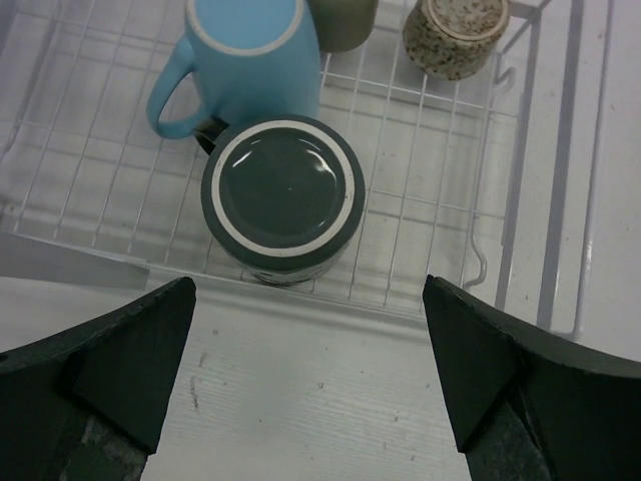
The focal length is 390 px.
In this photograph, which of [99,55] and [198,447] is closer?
[198,447]

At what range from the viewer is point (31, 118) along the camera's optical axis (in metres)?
0.325

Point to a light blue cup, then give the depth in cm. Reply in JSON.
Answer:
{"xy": [244, 55], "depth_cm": 18.8}

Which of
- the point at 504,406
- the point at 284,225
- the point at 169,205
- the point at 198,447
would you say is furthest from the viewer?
the point at 169,205

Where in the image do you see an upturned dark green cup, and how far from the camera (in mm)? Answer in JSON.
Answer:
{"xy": [282, 195], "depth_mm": 196}

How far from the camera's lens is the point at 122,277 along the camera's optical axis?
0.711 ft

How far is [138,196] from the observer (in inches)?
12.66

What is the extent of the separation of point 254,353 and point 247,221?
15.3 centimetres

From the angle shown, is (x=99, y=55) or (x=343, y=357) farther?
(x=99, y=55)

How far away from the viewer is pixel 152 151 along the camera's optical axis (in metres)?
0.328

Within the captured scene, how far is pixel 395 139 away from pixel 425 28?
93 millimetres

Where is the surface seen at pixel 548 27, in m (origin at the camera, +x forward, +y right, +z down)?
(0.371, 0.213, -0.208)

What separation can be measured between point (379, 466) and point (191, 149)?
297 mm

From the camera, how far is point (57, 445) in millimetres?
84

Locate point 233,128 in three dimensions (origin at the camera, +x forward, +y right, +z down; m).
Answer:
(0.201, -0.048, -0.059)

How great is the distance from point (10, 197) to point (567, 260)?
0.470 meters

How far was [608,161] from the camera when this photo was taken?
35.3 cm

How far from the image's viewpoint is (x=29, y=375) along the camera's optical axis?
71mm

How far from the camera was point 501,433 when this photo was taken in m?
0.077
